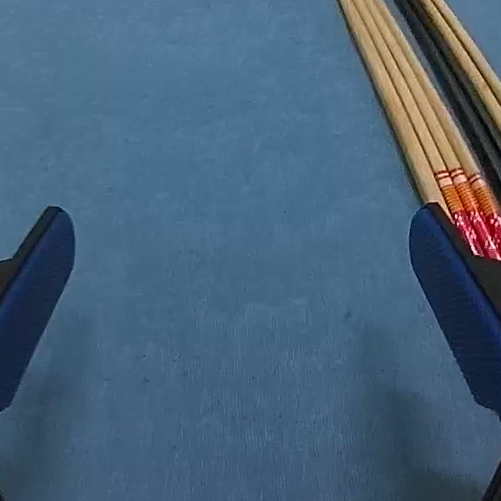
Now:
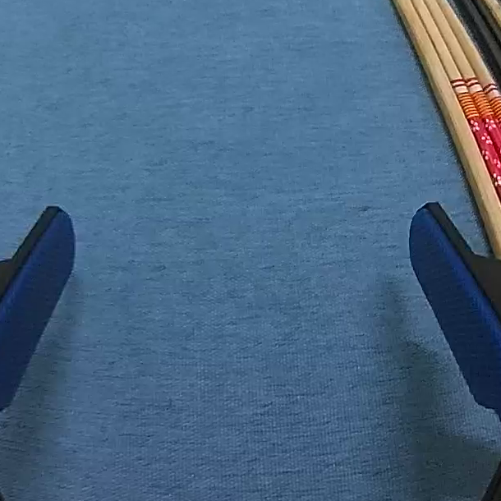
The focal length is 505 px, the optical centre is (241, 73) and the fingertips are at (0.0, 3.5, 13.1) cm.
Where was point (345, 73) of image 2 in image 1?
[328, 170]
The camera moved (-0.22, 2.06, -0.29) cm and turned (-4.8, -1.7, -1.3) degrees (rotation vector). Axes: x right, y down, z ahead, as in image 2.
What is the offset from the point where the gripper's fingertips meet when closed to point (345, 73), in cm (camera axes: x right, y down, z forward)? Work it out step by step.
Match in image 1: (328, 170)
Lens distortion: small
Without the rotation = (328, 170) rotated by (4.8, 1.7, 1.3) degrees = (341, 129)
Parallax in y = 129 − 73 = 56 px
Pixels from centre = 129 − 73 = 56 px
Depth = (focal length × move down − pixels from centre × move ahead) / parallax = (505 × 2.06 − 56 × (-0.29)) / 56 = (1040.3 − (-16.24)) / 56 = 1056.54 / 56 = 18.9 cm
Right of the camera = (x − centre x) × depth / focal length = (345 − 241) × 18.9 / 505 = 3.9 cm
Down from the camera = (y − centre y) × depth / focal length = (73 − 73) × 18.9 / 505 = 0.0 cm
Offset = (right, down, depth) − fingertips = (3.9, 0.0, 18.9) − (0.0, 3.5, 13.1) = (3.9, -3.5, 5.8) cm
If I closed now, would that point be between the fingertips? no
